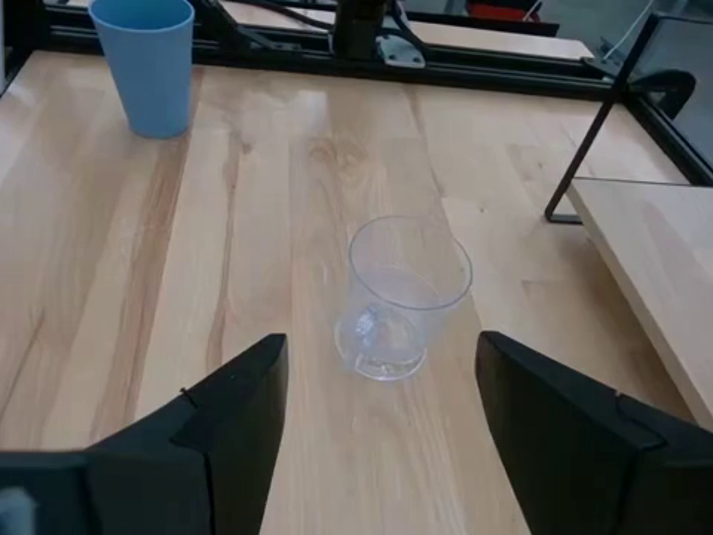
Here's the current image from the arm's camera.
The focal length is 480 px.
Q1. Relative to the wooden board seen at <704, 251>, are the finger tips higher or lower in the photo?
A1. Lower.

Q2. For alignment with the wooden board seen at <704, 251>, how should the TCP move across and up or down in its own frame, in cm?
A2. Right by 28.2 centimeters and down by 6.3 centimeters.

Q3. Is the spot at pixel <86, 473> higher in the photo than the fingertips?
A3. No.

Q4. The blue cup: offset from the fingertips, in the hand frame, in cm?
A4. Left by 17.0 centimeters, up by 9.5 centimeters and forward by 30.8 centimeters.

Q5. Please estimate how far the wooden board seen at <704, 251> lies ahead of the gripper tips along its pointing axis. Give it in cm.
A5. Approx. 26.2 centimeters.

